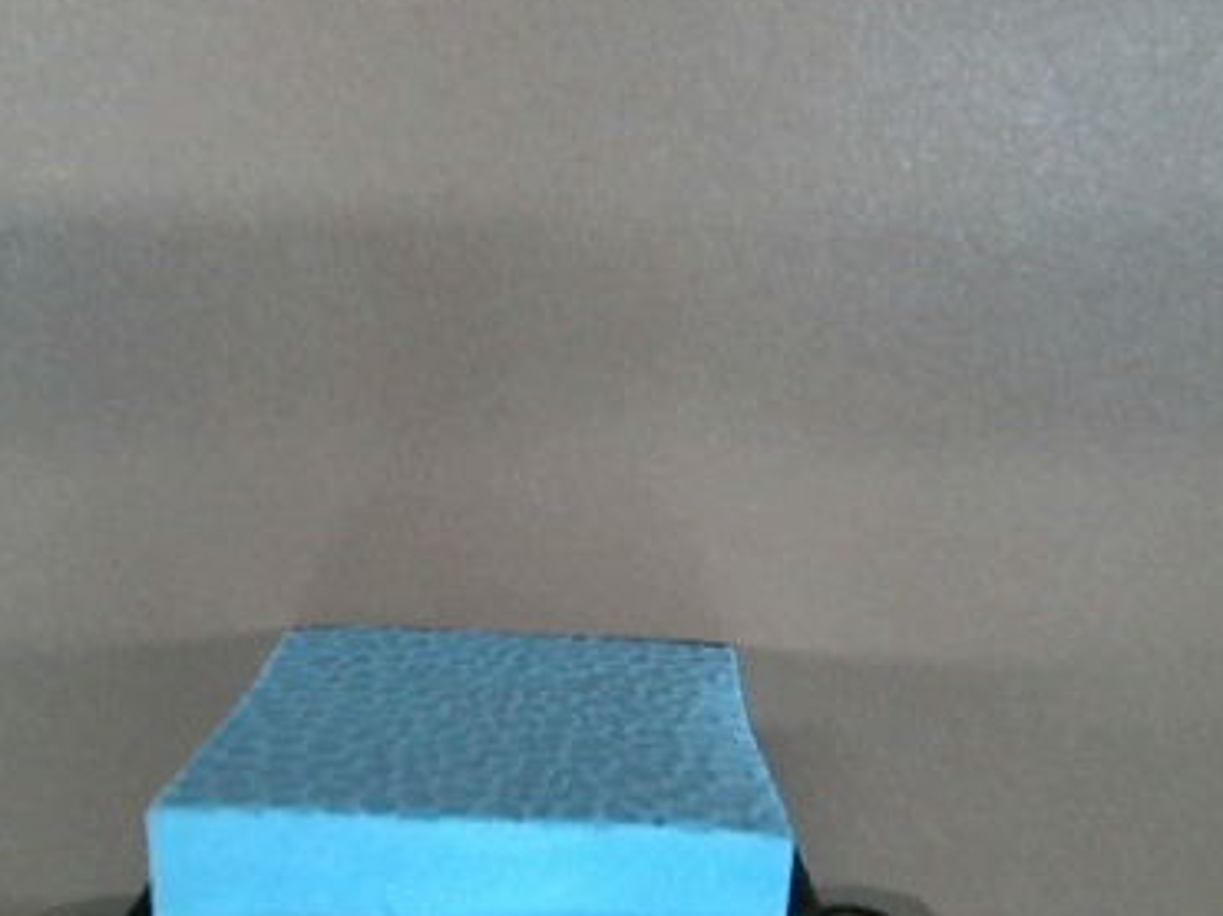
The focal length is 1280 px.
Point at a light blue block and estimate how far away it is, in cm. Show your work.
Position in the image: (474, 874)
Edge pixels: (153, 884), (788, 884)
Size in pixels = 788 − 153 = 635 px
Actual size ≈ 5.5 cm
Depth = focal length × actual size ÷ size in pixels = 1280 × 5.5 ÷ 635 = 11.1 cm
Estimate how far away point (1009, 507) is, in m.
0.167
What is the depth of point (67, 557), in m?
0.166
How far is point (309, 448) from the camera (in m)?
0.165
